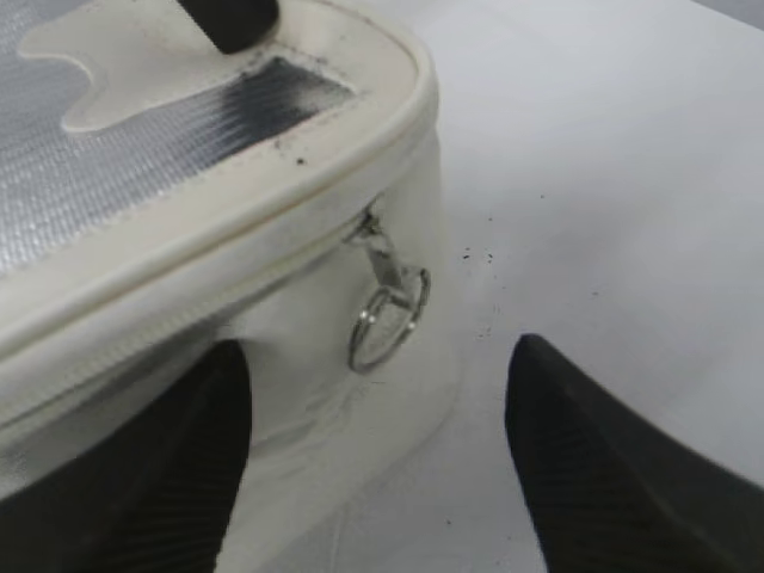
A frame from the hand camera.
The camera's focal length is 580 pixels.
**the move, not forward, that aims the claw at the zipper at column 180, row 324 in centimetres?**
3 left; 2 up

